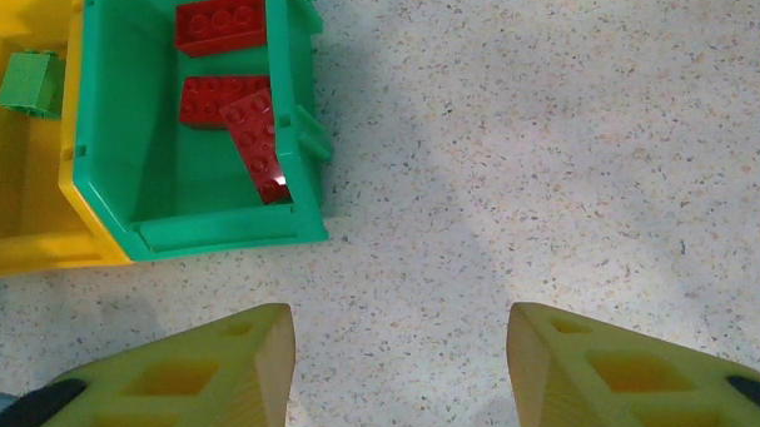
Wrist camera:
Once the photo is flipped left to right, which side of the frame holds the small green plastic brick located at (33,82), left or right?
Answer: right
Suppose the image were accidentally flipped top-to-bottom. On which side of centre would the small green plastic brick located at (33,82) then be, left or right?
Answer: left
